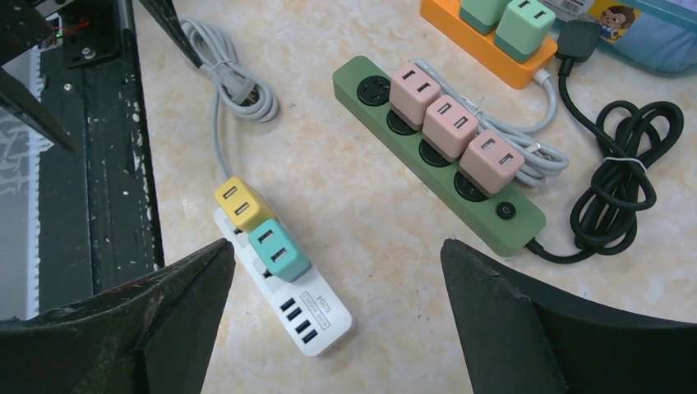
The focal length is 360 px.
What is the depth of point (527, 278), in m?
0.101
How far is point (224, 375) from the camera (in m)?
0.305
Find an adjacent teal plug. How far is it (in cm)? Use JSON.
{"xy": [528, 18], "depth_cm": 31.4}
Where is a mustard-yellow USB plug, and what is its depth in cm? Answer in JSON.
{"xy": [240, 200], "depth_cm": 27.7}
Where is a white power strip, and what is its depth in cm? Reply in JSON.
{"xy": [311, 311], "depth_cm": 28.7}
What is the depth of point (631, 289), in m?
0.299
